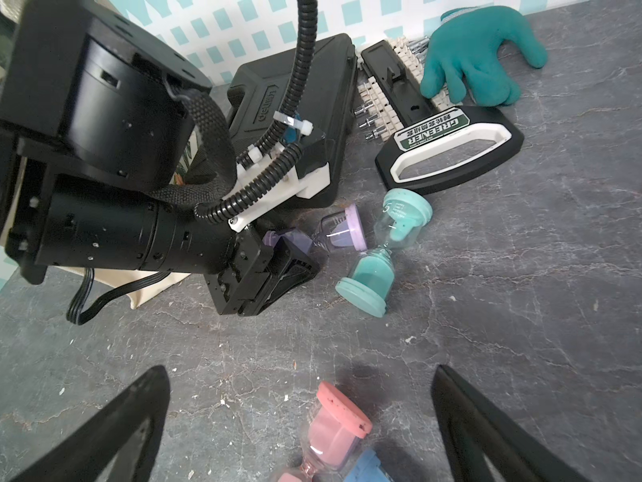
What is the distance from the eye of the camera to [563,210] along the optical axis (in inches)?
9.26

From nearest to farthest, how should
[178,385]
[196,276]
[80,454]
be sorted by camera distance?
1. [80,454]
2. [178,385]
3. [196,276]

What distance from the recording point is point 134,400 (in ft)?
0.248

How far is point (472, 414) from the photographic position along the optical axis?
0.078 m

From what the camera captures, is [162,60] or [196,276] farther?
[196,276]

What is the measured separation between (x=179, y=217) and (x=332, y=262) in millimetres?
156

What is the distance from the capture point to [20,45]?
0.087 m

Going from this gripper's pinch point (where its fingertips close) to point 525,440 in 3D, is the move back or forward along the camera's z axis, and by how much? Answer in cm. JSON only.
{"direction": "back", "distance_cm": 2.9}

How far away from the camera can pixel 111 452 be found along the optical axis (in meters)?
0.068

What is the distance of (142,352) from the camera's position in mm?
301

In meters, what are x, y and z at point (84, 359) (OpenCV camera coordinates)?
(-0.303, 0.141, 0.325)

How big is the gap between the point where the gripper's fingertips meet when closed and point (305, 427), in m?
0.143

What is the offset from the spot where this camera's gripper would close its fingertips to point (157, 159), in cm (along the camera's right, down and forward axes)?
(-7.4, -8.5, 2.9)

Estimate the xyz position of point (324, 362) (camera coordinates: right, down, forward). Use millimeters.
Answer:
(2, 98, 238)

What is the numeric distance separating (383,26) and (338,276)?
1.341 feet

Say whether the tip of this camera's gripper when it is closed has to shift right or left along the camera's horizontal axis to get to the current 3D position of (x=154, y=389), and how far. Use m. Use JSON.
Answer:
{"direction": "left", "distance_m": 0.048}

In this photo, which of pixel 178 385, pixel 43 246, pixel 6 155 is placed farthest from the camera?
pixel 178 385

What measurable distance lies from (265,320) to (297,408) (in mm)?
81

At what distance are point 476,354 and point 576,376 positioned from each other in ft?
0.177

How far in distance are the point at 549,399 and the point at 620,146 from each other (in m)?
0.209

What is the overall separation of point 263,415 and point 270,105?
319mm

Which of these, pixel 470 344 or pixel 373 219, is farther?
pixel 373 219

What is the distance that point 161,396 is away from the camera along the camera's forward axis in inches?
3.58

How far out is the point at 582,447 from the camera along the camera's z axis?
0.565 ft

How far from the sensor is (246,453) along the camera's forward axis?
22.3 centimetres

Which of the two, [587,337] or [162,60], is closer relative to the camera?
[162,60]

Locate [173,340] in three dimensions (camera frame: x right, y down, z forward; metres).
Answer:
(-0.167, 0.105, 0.295)
